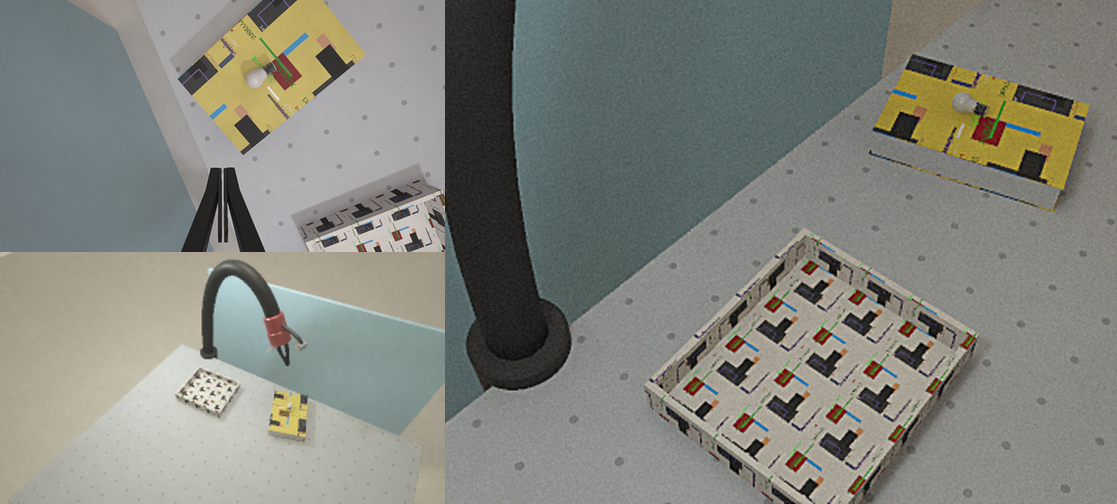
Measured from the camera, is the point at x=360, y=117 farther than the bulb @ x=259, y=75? Yes.
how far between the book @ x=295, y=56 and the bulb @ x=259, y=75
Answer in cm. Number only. 5.9
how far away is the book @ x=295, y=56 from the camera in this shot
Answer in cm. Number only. 27.3
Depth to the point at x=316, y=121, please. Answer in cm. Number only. 31.5
